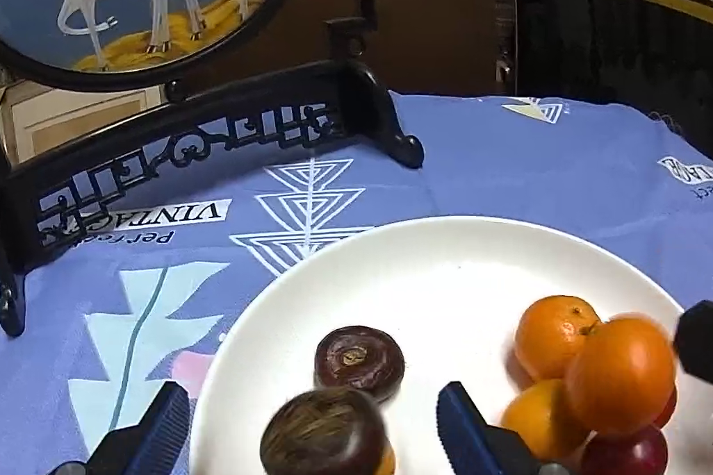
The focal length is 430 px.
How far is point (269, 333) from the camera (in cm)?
20.4
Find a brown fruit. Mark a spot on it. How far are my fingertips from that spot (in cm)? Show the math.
Where the fingertips would meet: pixel (310, 392), depth ≈ 13.1 cm
Brown fruit: pixel (325, 453), depth ≈ 12.1 cm
Ahead = object depth - fingertip depth = 12.1 - 13.1 = -1.0 cm
Right of the fingertips ≈ 0.4 cm
Down from the fingertips ≈ 1.7 cm
Straight-line distance = sqrt(ahead^2 + right^2 + down^2) = sqrt((-1.0)^2 + 0.4^2 + 1.7^2) = 2.0 cm
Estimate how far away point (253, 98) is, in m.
0.352
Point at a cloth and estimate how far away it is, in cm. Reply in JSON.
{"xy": [525, 173], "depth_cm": 35.5}
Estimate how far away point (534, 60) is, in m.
0.857
